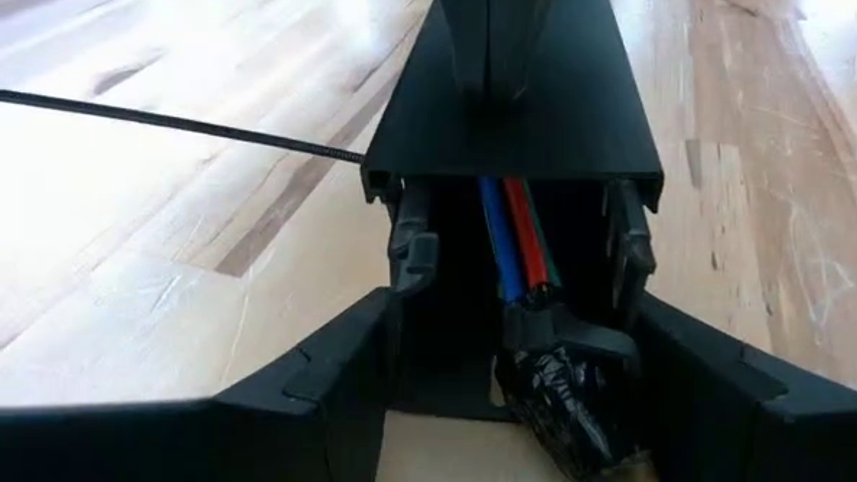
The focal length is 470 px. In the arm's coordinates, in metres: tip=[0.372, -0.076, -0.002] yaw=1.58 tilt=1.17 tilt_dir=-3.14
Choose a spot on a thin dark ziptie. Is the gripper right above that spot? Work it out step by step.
Thin dark ziptie: pixel (46, 104)
Going straight down, the gripper lands at: (508, 308)
Error right in the image ≈ -0.197 m
Error up in the image ≈ 0.122 m
Image right, in the arm's axes = (cos(yaw), sin(yaw)) = (cos(1.58), sin(1.58)) = (-0.009, 1.000)
Image up, in the arm's axes = (-sin(yaw), cos(yaw)) = (-1.000, -0.009)
Move = error right × image right + error up × image up = -0.197 × (-0.009, 1.000) + 0.122 × (-1.000, -0.009) = (-0.120, -0.198) m
Target = tip + move = (0.372, -0.076) + (-0.120, -0.198) = (0.252, -0.274) m
Distance to move = √((-0.120)² + (-0.198)²) = 0.232 m
Lined up (within 0.02 m)? 0.232 ≥ 0.02, so no
